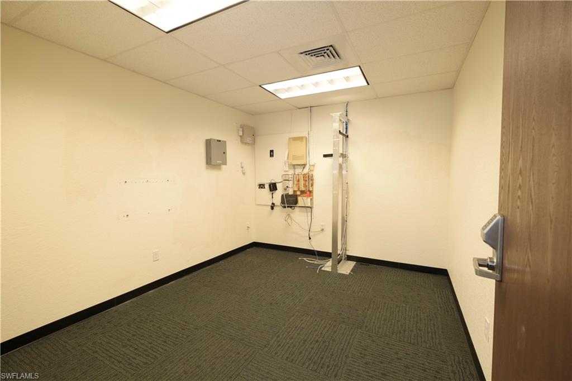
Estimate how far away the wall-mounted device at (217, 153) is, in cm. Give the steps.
Edges: (215, 138), (215, 166)
True size ≈ 40.4 cm
Apparent size = 166 - 138 = 28 px
Focal length ≈ 240 px
Depth = focal length * true size / apparent size = 240 * 40.4 / 28 = 346.3 cm
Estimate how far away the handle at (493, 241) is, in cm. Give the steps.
Edges: (495, 213), (493, 280)
True size ≈ 23.6 cm
Apparent size = sqrt((495 - 493)^2 + (280 - 213)^2) = 67 px
Depth = focal length * true size / apparent size = 240 * 23.6 / 67 = 84.5 cm
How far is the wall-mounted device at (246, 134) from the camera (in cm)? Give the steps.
Edges: (246, 124), (246, 144)
True size ≈ 33.9 cm
Apparent size = 144 - 124 = 20 px
Depth = focal length * true size / apparent size = 240 * 33.9 / 20 = 406.8 cm
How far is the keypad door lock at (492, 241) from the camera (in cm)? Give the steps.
Edges: (495, 213), (492, 279)
True size ≈ 23.4 cm
Apparent size = sqrt((495 - 492)^2 + (279 - 213)^2) = 66 px
Depth = focal length * true size / apparent size = 240 * 23.4 / 66 = 85.1 cm
